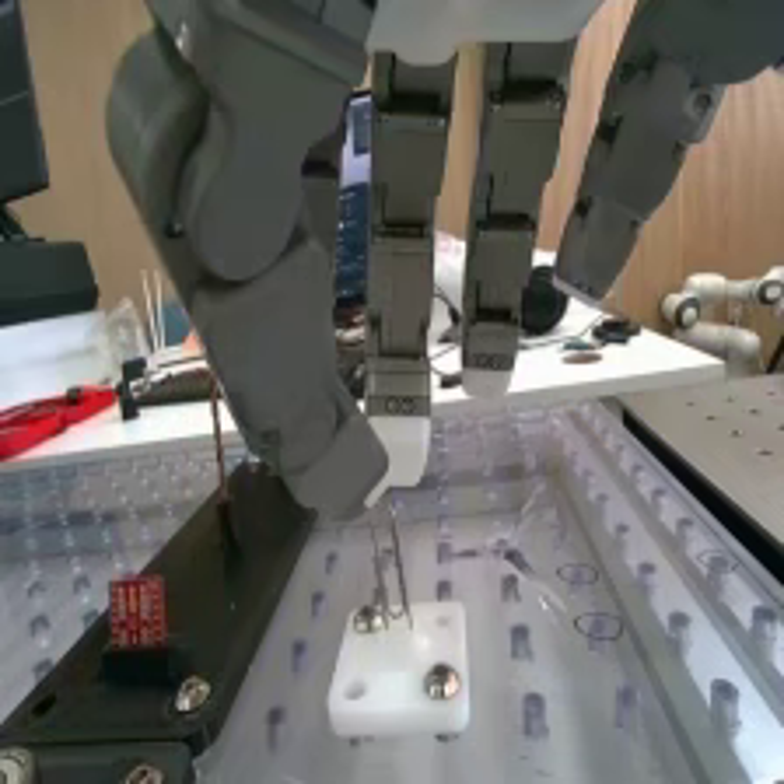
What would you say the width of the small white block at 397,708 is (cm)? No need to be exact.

Roughly 4cm

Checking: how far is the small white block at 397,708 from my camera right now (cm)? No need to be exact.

Roughly 13cm

